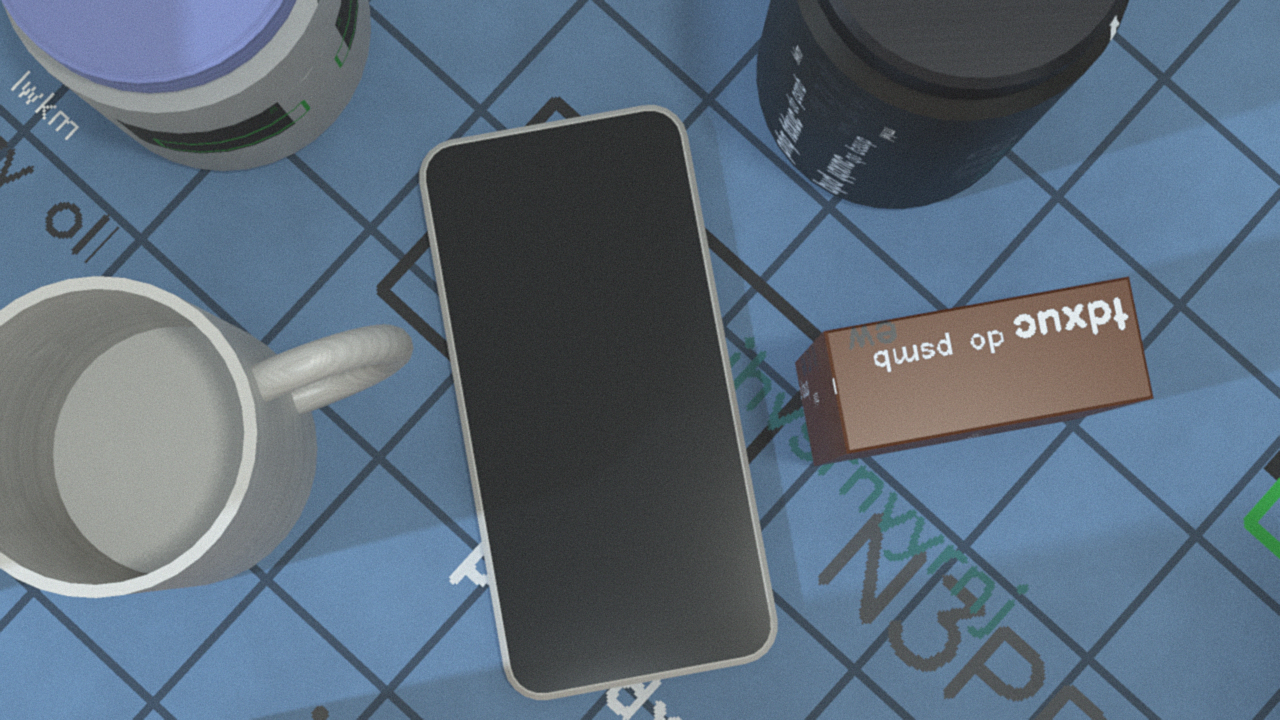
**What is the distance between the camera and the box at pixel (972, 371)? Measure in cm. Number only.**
48.2

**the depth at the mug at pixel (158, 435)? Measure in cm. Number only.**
56.8

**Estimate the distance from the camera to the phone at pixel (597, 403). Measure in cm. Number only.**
56.4

